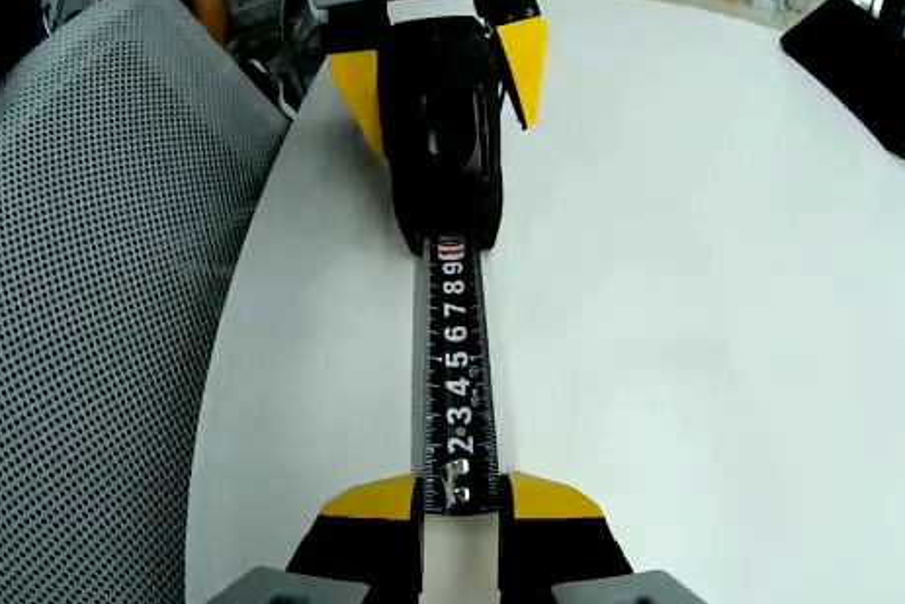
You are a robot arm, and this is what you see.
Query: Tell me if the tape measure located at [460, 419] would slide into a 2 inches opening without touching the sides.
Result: Yes
